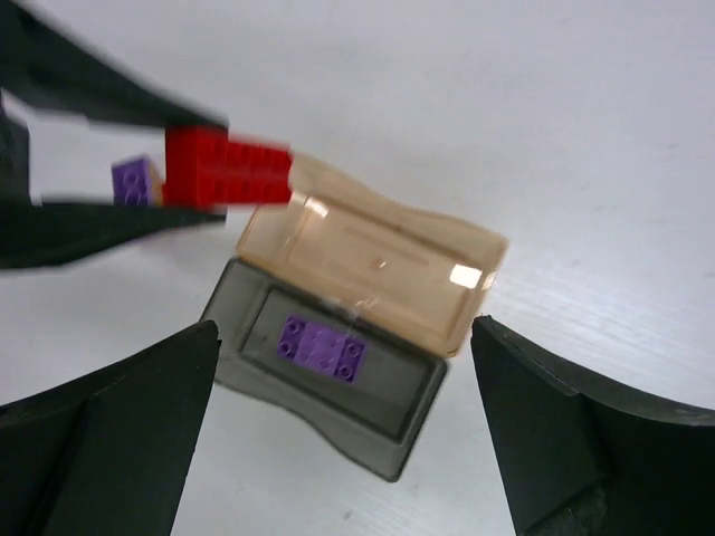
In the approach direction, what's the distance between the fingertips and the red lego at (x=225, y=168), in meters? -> 0.073 m.
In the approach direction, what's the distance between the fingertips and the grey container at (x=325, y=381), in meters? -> 0.069 m.
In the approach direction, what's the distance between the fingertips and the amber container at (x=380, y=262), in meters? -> 0.142 m.
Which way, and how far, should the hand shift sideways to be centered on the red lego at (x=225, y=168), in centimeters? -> Left by 5.2 cm.
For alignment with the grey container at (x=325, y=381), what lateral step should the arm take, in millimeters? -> Left by 20 mm.
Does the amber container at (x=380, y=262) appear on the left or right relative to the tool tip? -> Right.
